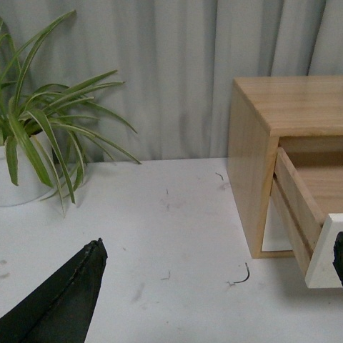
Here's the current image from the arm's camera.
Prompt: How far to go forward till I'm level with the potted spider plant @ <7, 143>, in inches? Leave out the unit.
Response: 12.5

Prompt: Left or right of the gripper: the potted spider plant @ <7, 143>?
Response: left

